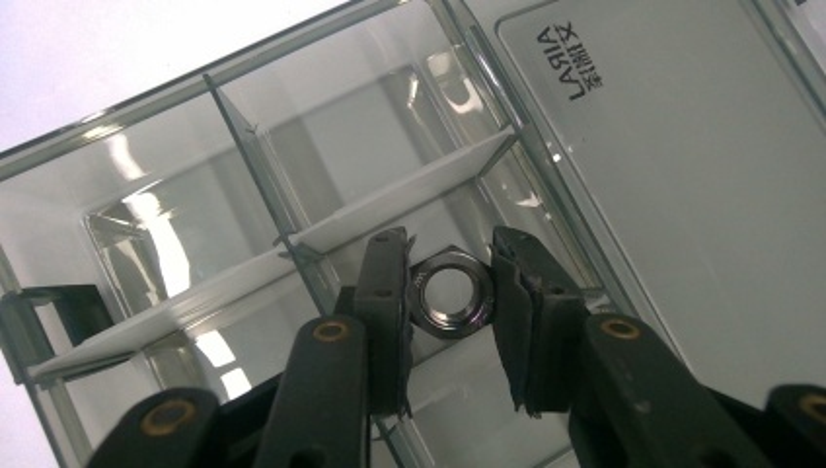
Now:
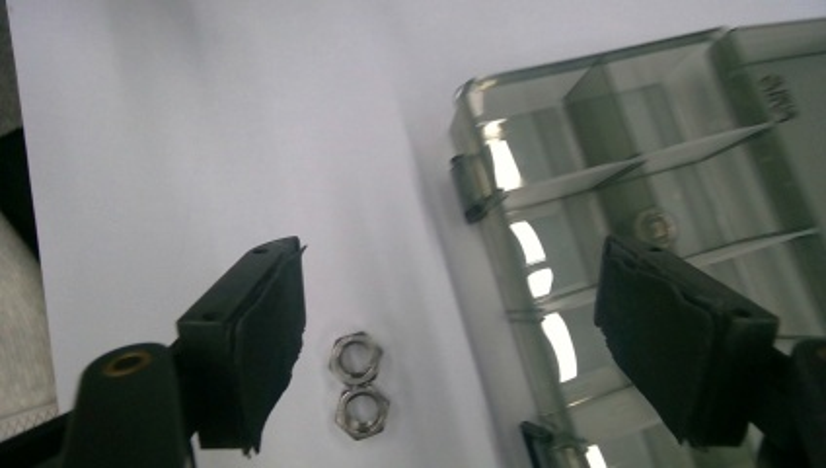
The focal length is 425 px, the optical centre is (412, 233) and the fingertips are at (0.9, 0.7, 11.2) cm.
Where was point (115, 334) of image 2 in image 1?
out of view
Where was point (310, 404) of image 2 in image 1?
out of view
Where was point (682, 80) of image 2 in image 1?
[431, 57]
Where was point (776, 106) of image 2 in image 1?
[568, 72]
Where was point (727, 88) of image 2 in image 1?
[478, 66]
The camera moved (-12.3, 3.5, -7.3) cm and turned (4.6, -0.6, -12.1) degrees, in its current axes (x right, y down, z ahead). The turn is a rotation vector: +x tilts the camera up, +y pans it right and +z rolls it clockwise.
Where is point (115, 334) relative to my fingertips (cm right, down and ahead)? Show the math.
Match in image 1: out of view, so can't triangulate
Depth by eye ≈ 18.1 cm
Right of the camera ≈ -12.8 cm
Down from the camera ≈ 4.3 cm
Offset = (right, down, depth) - fingertips = (-12.8, 4.3, 18.1) - (0.9, 0.7, 11.2) = (-13.7, 3.6, 6.9) cm
Is that point where the fingertips would close? no
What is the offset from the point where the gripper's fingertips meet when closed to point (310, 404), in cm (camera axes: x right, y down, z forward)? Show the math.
Match in image 1: out of view, so can't triangulate
Depth by eye ≈ 18.5 cm
Right of the camera = (x - centre x) * depth / focal length = (310 - 412) * 18.5 / 425 = -4.4 cm
Down from the camera = (y - centre y) * depth / focal length = (404 - 233) * 18.5 / 425 = 7.4 cm
Offset = (right, down, depth) - fingertips = (-4.4, 7.4, 18.5) - (0.9, 0.7, 11.2) = (-5.3, 6.7, 7.3) cm
Is that point where the fingertips would close? no
